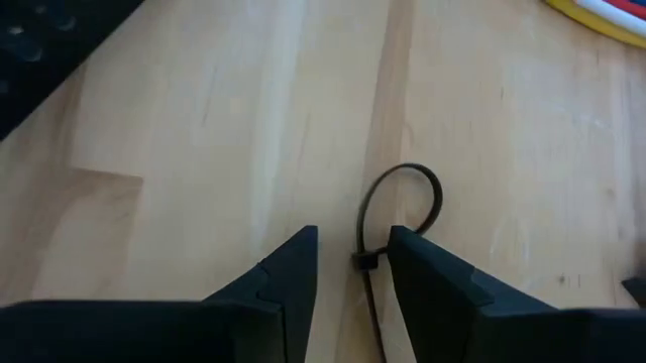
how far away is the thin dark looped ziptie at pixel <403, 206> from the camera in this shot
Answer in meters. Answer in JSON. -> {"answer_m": 0.113}
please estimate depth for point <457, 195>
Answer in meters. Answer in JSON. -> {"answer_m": 0.116}
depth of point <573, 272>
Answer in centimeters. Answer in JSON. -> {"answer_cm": 11.5}
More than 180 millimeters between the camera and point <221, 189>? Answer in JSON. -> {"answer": false}
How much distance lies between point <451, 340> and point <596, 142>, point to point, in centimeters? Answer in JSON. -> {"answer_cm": 11.5}
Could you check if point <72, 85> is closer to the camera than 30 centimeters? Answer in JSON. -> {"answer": true}
